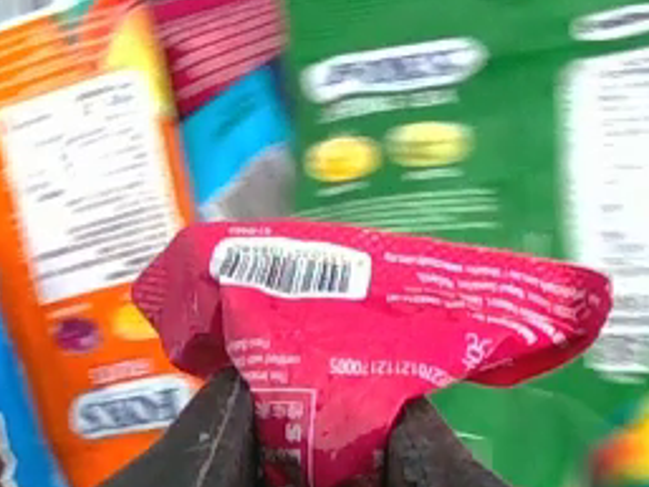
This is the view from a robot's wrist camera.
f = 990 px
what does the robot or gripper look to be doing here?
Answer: It seems to be picking up a packet from a group of colourful packets.
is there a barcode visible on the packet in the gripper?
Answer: Yes, there is.
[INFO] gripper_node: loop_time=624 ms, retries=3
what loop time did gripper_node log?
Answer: 624 ms
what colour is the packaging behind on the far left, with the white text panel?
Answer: That packaging is orange.
Could you work out the distance between the crumpled magenta foil snack packet at (377, 309) and the orange packet at (49, 193)? A rough figure will do.
Answer: 18 cm.
Would you say the orange packet at (49, 193) or pixel (566, 309) is farther from the camera?
Answer: The orange packet at (49, 193).
